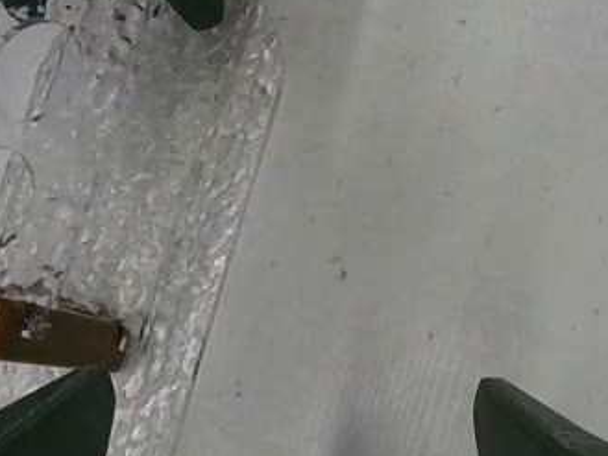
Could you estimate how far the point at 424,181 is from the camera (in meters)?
0.275

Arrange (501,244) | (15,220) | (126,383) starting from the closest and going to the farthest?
1. (15,220)
2. (501,244)
3. (126,383)

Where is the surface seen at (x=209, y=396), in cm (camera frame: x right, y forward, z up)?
(-3.6, 27.4, -6.4)

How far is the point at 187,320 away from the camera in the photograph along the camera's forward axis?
0.934ft

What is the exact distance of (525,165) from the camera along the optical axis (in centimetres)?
26.6

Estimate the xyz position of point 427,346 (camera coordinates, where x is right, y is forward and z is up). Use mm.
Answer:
(44, 256, -42)

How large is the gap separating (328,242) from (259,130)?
2.24 inches

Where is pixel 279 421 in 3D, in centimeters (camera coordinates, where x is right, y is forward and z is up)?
(-0.9, 26.3, -7.2)

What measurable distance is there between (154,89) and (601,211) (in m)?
0.188

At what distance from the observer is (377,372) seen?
10.18 inches

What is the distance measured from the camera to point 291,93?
30.3cm

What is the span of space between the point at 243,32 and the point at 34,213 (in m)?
0.124

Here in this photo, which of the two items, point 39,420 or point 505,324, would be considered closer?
point 39,420

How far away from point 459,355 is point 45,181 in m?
0.153

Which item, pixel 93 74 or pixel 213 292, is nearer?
pixel 93 74

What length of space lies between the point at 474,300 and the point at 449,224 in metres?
0.030

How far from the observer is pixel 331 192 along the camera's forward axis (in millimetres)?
284

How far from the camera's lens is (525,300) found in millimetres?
252

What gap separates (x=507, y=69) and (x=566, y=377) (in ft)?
0.384

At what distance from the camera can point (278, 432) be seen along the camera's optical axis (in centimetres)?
26.2

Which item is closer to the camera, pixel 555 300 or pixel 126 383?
pixel 555 300

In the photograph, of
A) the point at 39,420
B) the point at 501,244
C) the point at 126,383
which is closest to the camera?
the point at 39,420

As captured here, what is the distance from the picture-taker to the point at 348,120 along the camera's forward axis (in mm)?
292
